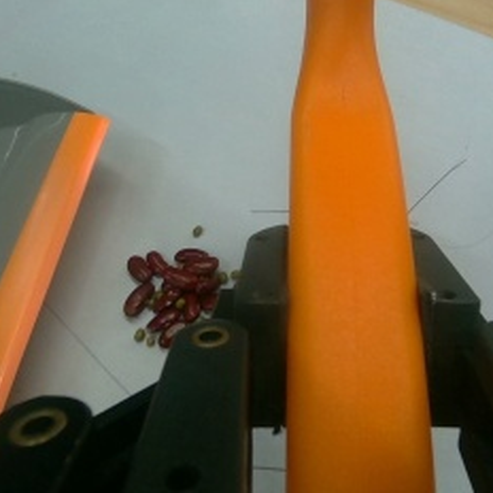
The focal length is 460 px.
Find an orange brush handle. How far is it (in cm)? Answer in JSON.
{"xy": [355, 396], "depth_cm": 7.2}
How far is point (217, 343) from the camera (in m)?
0.07
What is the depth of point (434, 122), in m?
0.26
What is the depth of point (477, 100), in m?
0.27
